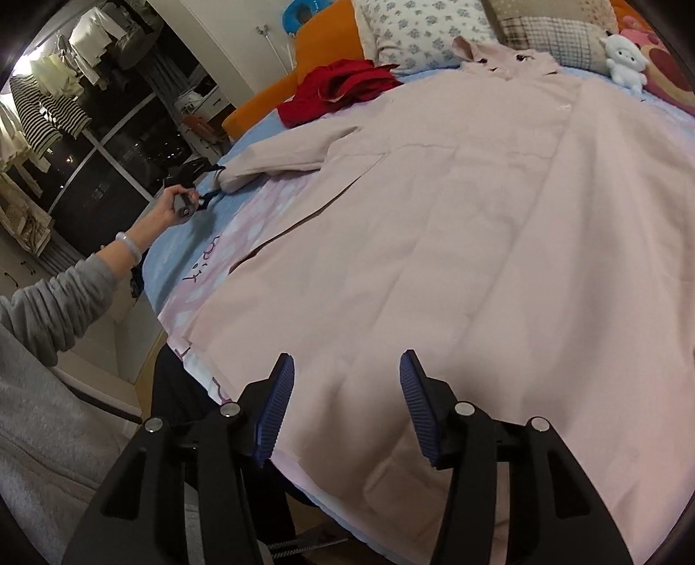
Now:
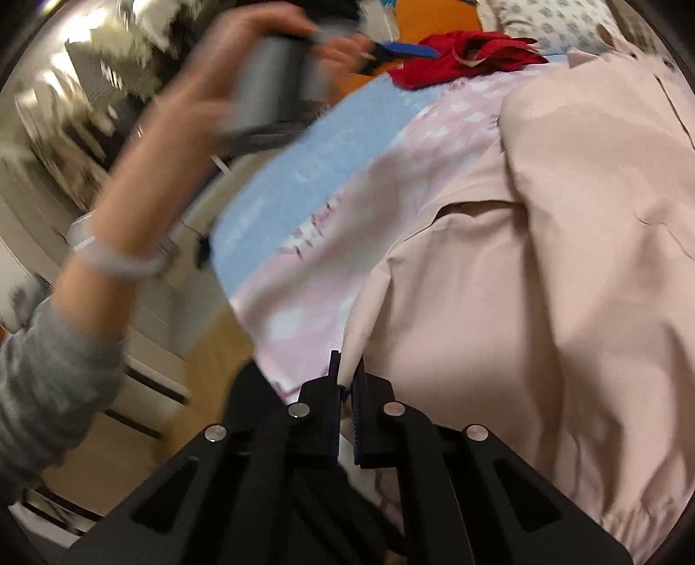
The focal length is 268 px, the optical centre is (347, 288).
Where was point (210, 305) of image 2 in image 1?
[149, 331]
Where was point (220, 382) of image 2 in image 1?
hidden
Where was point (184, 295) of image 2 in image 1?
[125, 325]
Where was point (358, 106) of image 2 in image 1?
[252, 141]
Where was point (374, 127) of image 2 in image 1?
hidden
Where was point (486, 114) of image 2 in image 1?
hidden
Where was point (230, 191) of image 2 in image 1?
hidden
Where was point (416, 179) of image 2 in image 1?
[261, 219]
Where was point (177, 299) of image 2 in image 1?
[119, 330]
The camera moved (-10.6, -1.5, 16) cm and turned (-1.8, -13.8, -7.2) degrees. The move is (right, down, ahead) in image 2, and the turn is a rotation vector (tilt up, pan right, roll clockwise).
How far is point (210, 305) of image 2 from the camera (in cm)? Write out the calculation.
In image 1: (149, 331)
Lens distortion: too large to triangulate
Estimated depth ≈ 158.4 cm
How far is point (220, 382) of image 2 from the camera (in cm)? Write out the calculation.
In image 1: hidden, so can't triangulate
Estimated depth ≈ 107.1 cm
